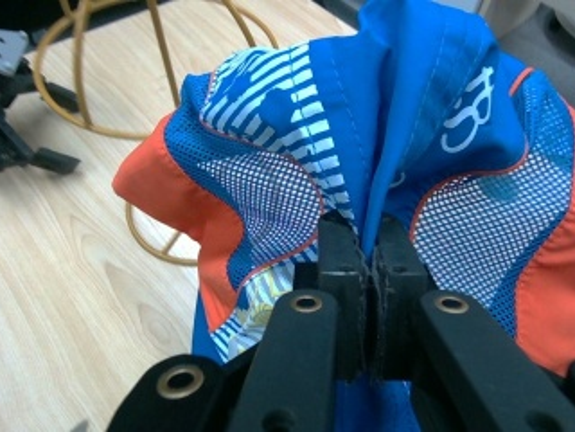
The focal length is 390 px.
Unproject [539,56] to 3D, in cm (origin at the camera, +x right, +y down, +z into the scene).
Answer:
(108.3, -68.4, 157.5)

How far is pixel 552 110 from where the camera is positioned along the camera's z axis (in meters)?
0.107

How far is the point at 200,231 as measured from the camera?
15.4cm

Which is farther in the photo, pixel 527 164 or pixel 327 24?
pixel 327 24

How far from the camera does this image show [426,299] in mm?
71

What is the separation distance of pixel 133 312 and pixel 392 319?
1.099 feet

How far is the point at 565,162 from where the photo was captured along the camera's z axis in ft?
0.334

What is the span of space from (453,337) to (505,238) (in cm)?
5.7

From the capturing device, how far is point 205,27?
612 mm

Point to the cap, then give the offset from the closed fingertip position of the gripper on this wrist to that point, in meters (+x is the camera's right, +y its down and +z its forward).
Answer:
[410, 135], offset (0.011, -0.026, -0.019)

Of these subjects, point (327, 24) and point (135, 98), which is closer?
point (135, 98)

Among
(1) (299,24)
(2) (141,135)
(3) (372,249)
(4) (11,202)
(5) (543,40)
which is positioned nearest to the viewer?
(3) (372,249)

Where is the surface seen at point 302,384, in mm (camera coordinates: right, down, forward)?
(2, 22, 52)

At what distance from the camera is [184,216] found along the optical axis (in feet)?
0.488

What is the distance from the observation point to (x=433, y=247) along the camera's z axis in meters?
0.109

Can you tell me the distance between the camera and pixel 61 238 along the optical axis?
406 mm

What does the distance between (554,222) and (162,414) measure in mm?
103
